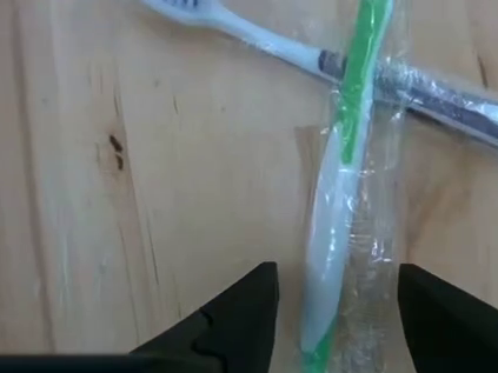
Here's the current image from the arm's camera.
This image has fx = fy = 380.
Q1. How far is the green-and-white wrapped toothbrush seen at <337, 212> from my fingertips?
A1. 1.9 cm

Q2. Along the line the hand is pointing, how far ahead of the fingertips does the white wrapped toothbrush seen at <478, 118> lie?
1. 2.8 cm 2. 1.3 cm
A2. 1

Q3. To center the gripper on the white wrapped toothbrush seen at <478, 118>, go left or right?
1. right 2. left
A3. 1

Q4. Which way in the onboard image, up or down, gets the tool pointing at the white wrapped toothbrush seen at <478, 118>?
1. down 2. up
A4. 2

